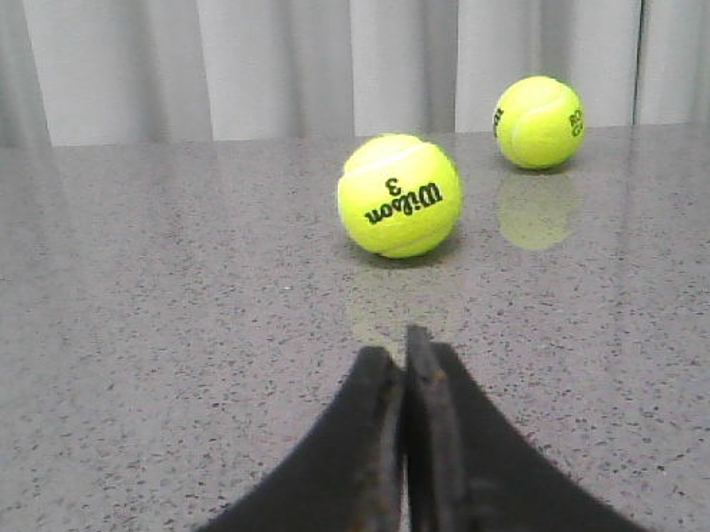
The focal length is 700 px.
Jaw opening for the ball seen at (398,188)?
6.8 centimetres
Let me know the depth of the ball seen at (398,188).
36.8 centimetres
